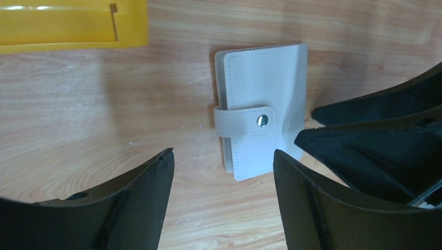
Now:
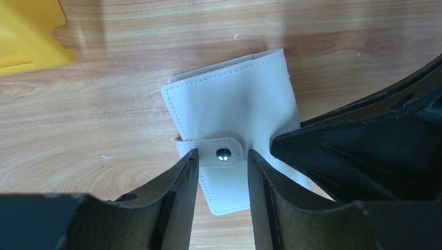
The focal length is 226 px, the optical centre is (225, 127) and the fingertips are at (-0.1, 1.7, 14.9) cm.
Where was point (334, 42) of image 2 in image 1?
[324, 58]
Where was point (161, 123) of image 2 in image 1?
[193, 111]
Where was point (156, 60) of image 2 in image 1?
[199, 53]
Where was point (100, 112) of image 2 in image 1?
[137, 97]
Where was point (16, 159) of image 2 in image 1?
[19, 146]
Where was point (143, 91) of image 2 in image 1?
[183, 80]
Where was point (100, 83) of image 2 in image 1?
[142, 68]
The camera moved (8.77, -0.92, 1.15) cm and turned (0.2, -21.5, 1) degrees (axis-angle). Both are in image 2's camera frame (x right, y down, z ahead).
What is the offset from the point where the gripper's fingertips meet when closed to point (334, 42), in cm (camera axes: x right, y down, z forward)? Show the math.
In image 1: (324, 58)
Lens distortion: small
Without the rotation = (324, 58) rotated by (-0.2, 21.5, -1) degrees = (450, 35)
Parallax in x = 450 - 334 = 116 px
Pixels from centre = 450 - 225 = 225 px
Depth = (focal length * move right - pixels from centre * move ahead) / parallax = (226 * 8.77 - 225 * 1.15) / 116 = (1982.02 - 258.75) / 116 = 1723.27 / 116 = 14.9 cm
Right of the camera ~ 7.3 cm
Down from the camera ~ -5.6 cm
From the fingertips = (right, down, depth) - fingertips = (7.3, -5.6, 14.9) - (-0.1, 1.7, 14.9) = (7.4, -7.3, 0.0) cm
If I closed now, would that point be between the fingertips? no
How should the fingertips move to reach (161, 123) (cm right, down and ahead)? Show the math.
In image 1: (193, 111)
Lens distortion: small
Without the rotation = (193, 111) rotated by (-0.2, 21.5, -1) degrees = (279, 111)
Parallax in x = 279 - 161 = 118 px
Pixels from centre = 279 - 225 = 54 px
Depth = (focal length * move right - pixels from centre * move ahead) / parallax = (226 * 8.77 - 54 * 1.15) / 118 = (1982.02 - 62.1) / 118 = 1919.92 / 118 = 16.3 cm
Right of the camera = (x - centre x) * depth / focal length = (161 - 225) * 16.3 / 226 = -4.6 cm
Down from the camera = (y - centre y) * depth / focal length = (123 - 127) * 16.3 / 226 = -0.3 cm
From the fingertips = (right, down, depth) - fingertips = (-4.6, -0.3, 16.3) - (-0.1, 1.7, 14.9) = (-4.5, -2.0, 1.4) cm
If I closed now, would that point be between the fingertips? no
